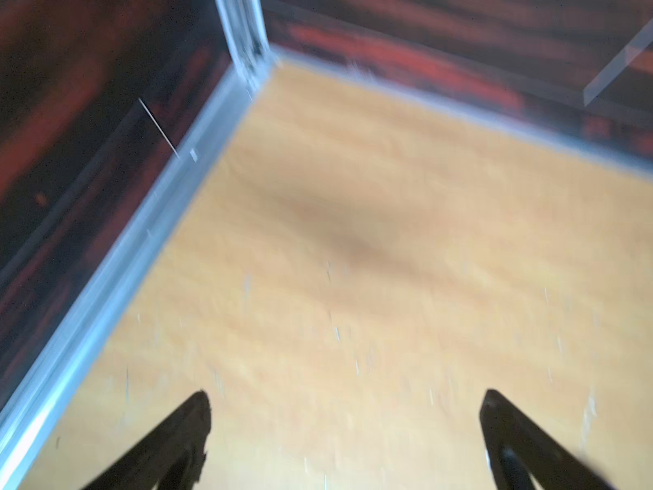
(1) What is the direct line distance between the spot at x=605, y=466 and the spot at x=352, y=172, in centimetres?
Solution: 36.2
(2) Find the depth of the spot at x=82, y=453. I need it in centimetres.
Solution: 23.8
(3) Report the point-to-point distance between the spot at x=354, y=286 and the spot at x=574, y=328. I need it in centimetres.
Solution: 23.3
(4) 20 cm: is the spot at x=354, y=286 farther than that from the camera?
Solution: Yes.
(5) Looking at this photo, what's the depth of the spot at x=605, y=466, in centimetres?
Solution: 23.5
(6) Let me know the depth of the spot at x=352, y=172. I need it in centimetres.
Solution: 34.2
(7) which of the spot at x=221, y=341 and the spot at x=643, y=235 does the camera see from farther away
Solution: spot at x=643, y=235
